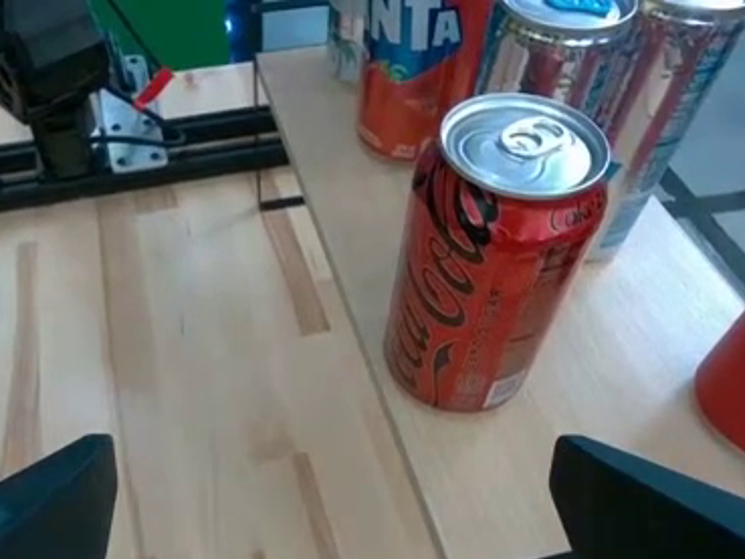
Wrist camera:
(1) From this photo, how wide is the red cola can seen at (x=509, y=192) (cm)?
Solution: 5.9
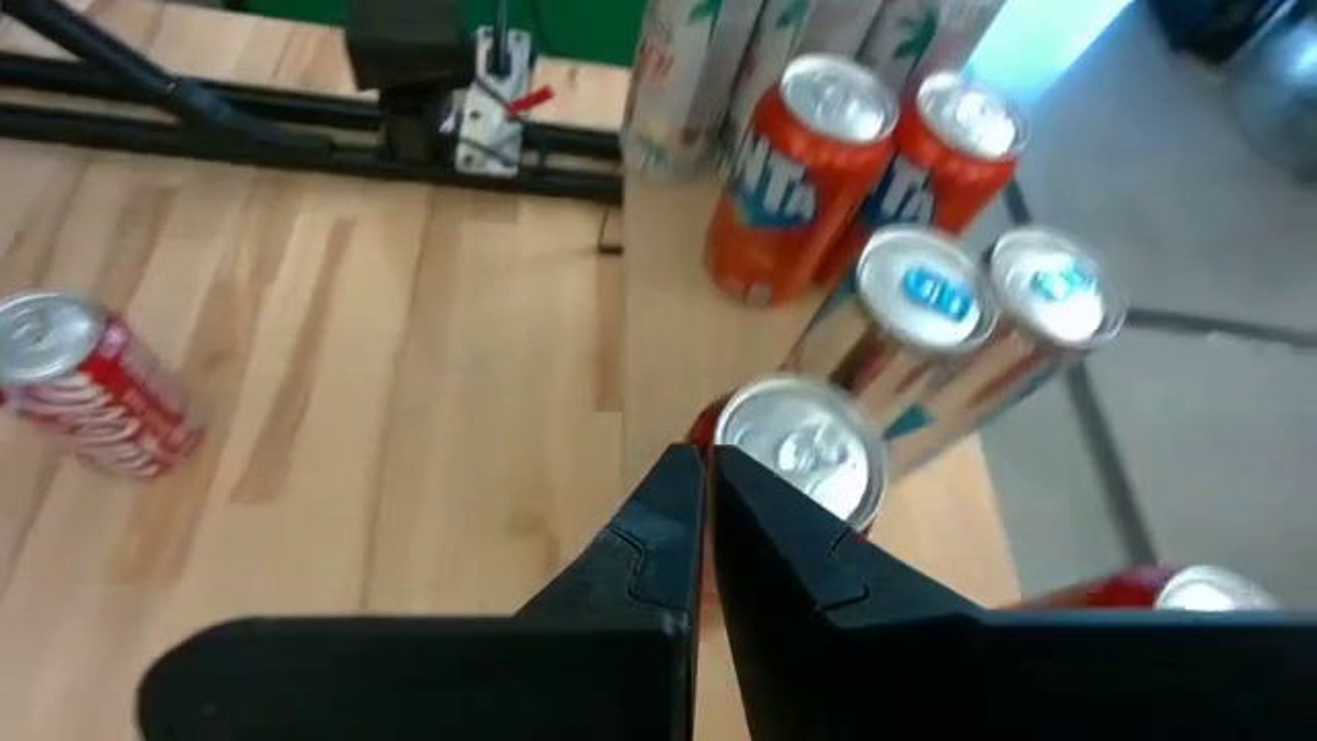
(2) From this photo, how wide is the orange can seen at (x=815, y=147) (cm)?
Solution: 6.3
